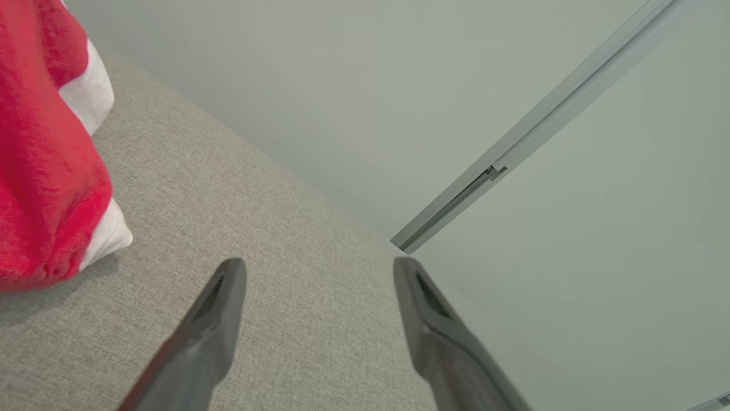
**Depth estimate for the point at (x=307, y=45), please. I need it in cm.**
62 cm

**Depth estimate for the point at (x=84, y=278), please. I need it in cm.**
16 cm

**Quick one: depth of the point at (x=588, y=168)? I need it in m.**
0.75 m

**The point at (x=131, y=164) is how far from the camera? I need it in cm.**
24 cm

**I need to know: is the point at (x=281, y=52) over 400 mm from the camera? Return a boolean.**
true

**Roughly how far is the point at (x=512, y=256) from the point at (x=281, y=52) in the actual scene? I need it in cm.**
62 cm

